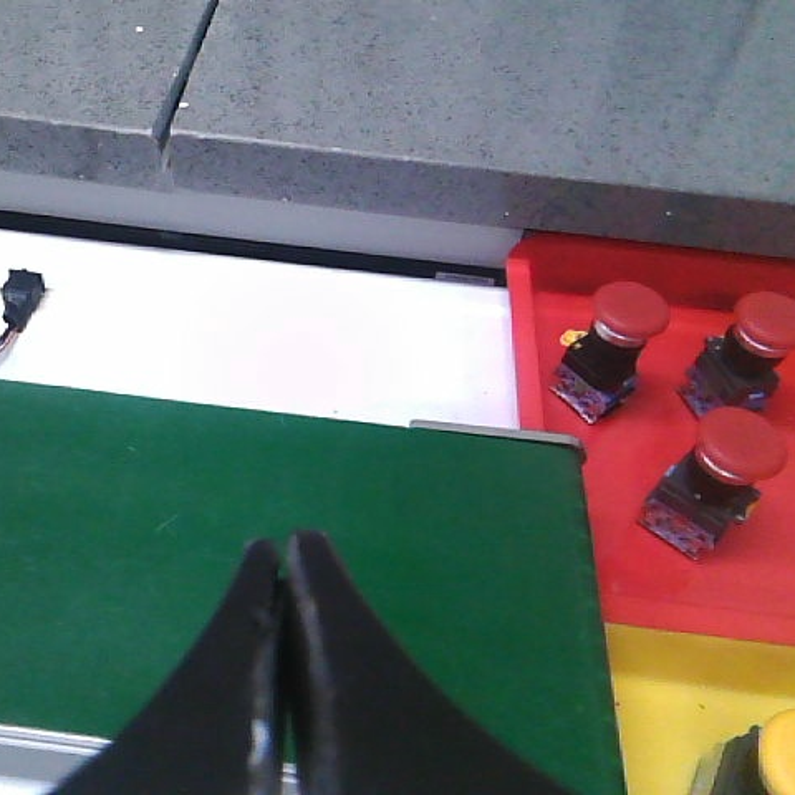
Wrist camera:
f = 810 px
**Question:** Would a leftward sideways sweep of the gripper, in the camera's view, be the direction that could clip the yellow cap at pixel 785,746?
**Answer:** no

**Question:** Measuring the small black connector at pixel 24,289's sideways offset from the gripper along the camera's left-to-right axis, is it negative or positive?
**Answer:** negative

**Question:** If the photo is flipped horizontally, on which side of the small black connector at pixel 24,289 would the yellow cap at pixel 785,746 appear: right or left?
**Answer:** left

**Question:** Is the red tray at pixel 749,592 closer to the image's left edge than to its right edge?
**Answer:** no

